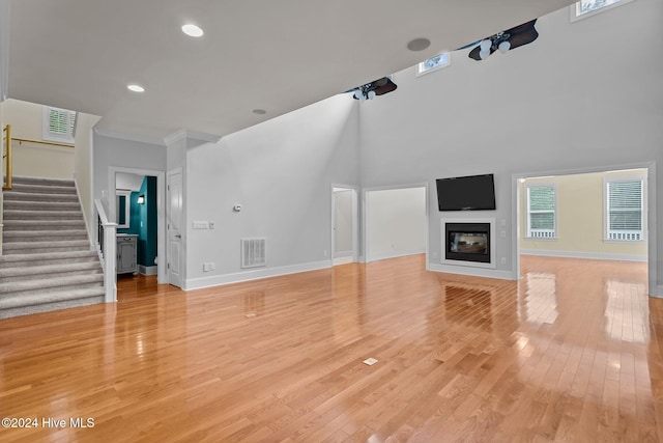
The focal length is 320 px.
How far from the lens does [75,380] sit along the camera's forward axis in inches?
95.3

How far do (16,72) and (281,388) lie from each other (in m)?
4.03

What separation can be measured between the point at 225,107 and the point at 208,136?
5.49ft

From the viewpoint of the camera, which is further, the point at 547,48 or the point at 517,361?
the point at 547,48

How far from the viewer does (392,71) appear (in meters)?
3.25

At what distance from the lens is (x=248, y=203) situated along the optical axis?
6.42m

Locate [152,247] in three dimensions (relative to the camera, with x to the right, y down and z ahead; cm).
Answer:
(-407, 59, 724)

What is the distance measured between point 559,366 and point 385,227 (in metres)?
7.31

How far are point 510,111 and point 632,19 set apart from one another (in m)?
2.02

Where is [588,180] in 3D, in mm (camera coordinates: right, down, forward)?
(7336, -1181, 9055)

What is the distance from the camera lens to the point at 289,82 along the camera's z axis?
11.5 feet

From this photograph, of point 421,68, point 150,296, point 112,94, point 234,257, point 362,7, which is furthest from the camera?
point 421,68

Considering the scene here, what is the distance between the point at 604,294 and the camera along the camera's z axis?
16.3ft

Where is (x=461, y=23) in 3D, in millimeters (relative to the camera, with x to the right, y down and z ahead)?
(1003, -1526, 2451)

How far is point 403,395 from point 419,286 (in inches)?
143

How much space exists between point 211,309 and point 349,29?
12.2ft

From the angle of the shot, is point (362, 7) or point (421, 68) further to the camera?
point (421, 68)

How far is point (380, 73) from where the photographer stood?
3.27 m

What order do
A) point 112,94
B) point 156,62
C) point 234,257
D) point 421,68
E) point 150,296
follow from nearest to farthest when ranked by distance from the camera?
1. point 156,62
2. point 112,94
3. point 150,296
4. point 234,257
5. point 421,68

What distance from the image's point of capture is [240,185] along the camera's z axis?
630cm

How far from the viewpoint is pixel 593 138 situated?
5.33 m

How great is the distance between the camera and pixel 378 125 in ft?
27.5

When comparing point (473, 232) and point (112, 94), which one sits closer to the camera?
point (112, 94)
